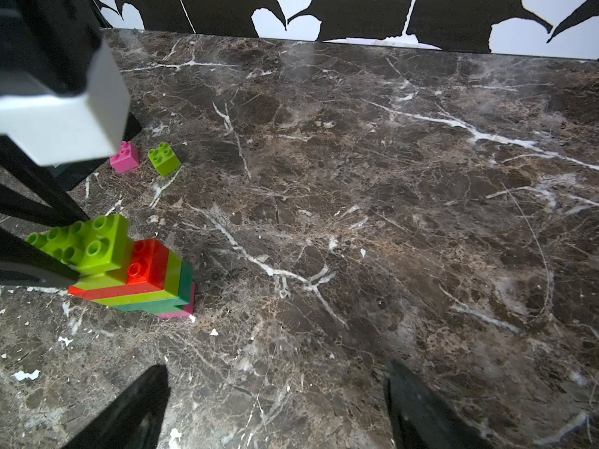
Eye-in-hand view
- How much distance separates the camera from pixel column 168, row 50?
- 494 millimetres
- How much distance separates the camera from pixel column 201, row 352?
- 227 millimetres
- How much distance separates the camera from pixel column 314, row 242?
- 271 millimetres
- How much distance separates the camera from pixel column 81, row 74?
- 63 millimetres
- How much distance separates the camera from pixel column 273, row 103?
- 381 millimetres
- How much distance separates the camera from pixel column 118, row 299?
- 178 millimetres
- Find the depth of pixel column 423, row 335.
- 223 millimetres
